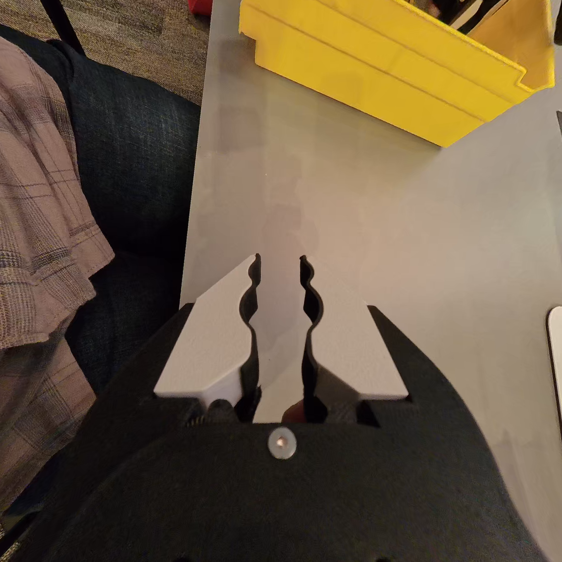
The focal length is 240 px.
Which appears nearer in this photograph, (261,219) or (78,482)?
(78,482)

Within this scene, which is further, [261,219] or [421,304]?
[421,304]

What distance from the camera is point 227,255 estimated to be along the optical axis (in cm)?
21.9

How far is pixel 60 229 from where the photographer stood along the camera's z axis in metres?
0.159

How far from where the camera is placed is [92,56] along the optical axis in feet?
3.041

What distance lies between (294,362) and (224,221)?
0.147 metres

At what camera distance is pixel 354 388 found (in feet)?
0.211

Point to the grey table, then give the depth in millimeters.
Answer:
(395, 228), 275 millimeters

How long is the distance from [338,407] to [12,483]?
24.6cm

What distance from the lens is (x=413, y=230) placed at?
281 millimetres

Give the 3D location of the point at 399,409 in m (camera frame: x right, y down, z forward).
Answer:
(0.030, 0.033, 0.060)

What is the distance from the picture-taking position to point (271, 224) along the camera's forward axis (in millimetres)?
236

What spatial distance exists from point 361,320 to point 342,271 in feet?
0.545

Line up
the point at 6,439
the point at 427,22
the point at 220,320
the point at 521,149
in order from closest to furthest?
the point at 220,320 < the point at 6,439 < the point at 427,22 < the point at 521,149

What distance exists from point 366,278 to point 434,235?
0.380 ft

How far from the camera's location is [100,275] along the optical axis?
215 millimetres

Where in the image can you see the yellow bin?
(395,70)

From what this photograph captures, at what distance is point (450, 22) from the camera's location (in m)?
0.249

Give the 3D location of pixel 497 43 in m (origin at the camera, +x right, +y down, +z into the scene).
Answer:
(0.262, -0.288, 0.285)
